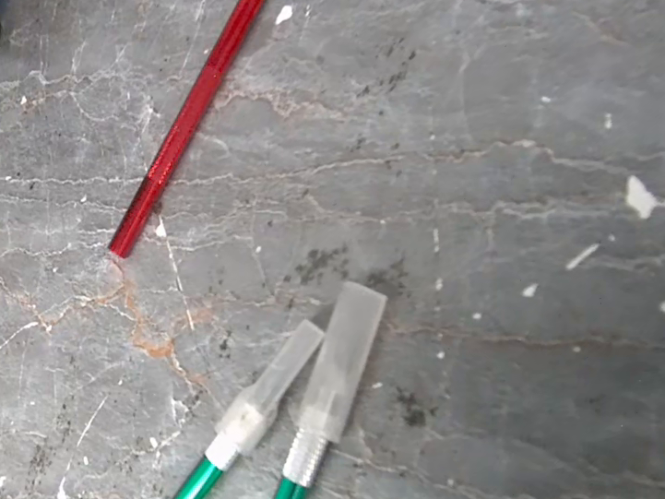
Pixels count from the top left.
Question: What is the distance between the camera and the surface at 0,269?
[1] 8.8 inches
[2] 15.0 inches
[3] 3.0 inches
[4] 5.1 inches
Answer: [1] 8.8 inches

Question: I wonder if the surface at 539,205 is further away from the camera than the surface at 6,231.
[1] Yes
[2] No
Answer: [2] No

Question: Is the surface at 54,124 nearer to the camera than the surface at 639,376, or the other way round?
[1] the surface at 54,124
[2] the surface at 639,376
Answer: [2] the surface at 639,376

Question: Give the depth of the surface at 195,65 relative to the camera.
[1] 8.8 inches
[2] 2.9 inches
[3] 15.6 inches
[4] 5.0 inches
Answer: [1] 8.8 inches

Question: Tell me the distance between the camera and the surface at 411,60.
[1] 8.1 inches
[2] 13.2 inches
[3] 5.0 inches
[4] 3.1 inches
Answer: [1] 8.1 inches

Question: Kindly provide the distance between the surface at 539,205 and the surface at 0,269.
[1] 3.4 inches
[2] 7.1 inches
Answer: [2] 7.1 inches

